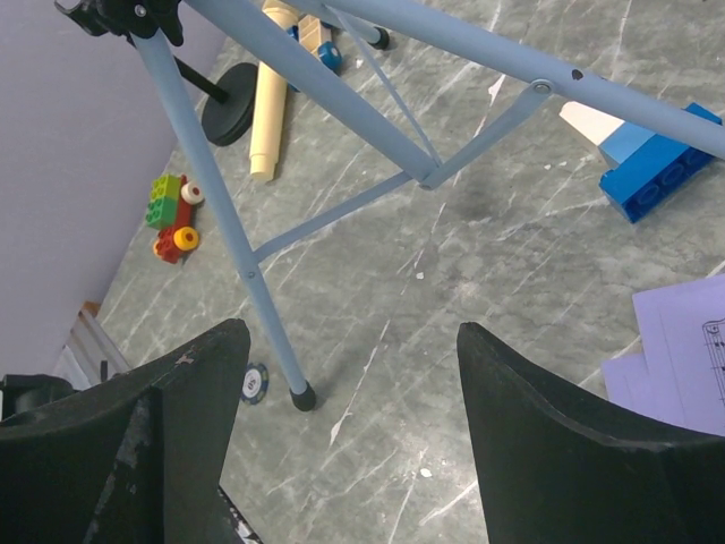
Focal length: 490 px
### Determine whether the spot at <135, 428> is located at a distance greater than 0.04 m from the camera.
Yes

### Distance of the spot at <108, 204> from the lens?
73.6 cm

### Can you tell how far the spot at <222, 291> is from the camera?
54.8 cm

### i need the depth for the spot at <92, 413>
7.8 cm

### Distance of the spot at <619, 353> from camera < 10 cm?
No

